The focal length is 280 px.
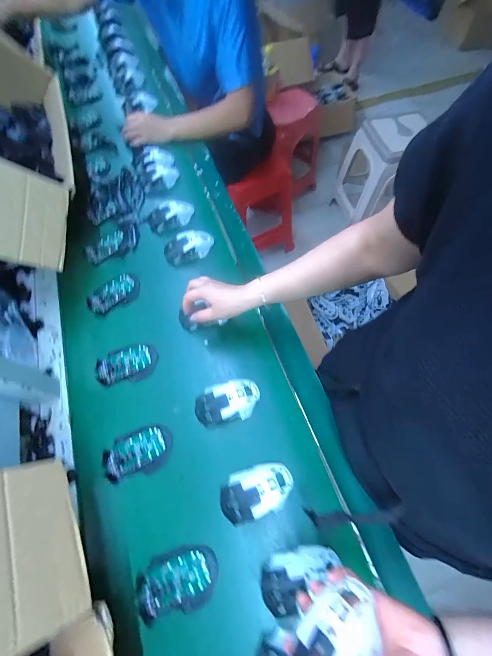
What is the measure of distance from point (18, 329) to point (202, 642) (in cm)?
58.8

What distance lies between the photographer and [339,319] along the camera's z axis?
1.216m

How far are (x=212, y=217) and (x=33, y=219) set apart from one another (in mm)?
379

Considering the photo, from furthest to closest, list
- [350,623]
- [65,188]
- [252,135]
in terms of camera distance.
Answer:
[252,135] > [65,188] > [350,623]

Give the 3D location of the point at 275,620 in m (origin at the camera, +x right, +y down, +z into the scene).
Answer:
(0.040, 0.397, 0.383)

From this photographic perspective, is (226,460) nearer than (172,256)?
Yes

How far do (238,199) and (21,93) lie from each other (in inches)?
30.52

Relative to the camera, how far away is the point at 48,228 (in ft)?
1.738

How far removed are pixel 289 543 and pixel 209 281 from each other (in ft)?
1.414

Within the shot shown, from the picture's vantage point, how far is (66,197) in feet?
1.886

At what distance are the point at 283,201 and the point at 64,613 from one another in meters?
1.779

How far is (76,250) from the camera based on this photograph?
2.227ft

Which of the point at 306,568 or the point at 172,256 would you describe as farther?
the point at 172,256

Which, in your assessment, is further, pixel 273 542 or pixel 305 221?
pixel 305 221

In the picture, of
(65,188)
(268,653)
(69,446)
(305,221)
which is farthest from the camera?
(305,221)

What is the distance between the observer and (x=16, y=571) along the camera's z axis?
0.303 meters

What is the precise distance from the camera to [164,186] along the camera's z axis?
75.4 centimetres

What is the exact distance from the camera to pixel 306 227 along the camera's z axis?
67.71 inches

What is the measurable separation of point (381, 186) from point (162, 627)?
1.636m

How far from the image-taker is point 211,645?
0.379 m

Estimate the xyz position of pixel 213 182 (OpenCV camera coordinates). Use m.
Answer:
(-0.089, -0.394, 0.766)

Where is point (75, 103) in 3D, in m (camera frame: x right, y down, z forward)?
(-0.569, -0.747, 0.939)

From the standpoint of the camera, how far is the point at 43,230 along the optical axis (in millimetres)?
522
